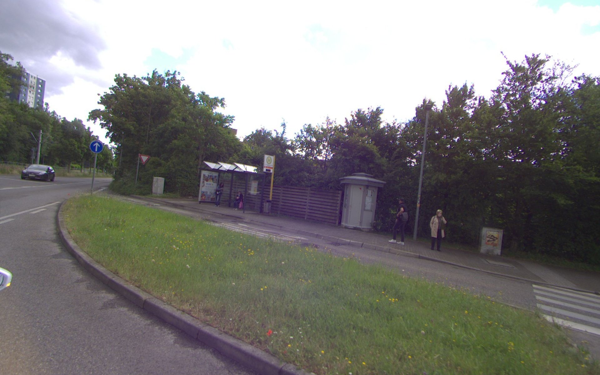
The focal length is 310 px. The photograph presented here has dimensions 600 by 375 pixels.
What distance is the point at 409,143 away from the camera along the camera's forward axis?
1822cm

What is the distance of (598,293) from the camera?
8.89 meters

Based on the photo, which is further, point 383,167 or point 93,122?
point 93,122

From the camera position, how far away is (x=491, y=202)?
47.0 feet

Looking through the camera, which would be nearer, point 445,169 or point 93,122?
point 445,169

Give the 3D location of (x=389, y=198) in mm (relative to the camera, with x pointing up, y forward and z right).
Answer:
(-143, 16654, 4781)

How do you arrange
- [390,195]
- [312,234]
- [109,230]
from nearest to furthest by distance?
[109,230]
[312,234]
[390,195]

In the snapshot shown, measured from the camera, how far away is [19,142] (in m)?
75.0

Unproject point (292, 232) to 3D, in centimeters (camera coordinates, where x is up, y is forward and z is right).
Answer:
(-151, 1336, -40)

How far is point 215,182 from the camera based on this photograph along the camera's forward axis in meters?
21.5

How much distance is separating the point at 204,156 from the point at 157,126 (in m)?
9.23

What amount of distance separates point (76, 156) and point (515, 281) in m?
69.8

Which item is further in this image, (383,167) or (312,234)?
(383,167)

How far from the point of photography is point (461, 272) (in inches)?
358

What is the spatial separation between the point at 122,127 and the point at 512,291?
31.5 m

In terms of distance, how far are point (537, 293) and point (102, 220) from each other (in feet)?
37.8

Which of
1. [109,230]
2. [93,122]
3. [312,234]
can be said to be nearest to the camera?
[109,230]

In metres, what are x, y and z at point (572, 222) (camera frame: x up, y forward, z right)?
(-1.17, 13.81, 12.17)

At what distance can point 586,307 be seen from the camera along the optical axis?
22.3ft

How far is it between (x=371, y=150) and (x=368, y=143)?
66 cm

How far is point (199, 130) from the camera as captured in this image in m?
23.3

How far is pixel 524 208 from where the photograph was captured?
15.1 meters

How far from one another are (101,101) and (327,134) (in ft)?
88.9
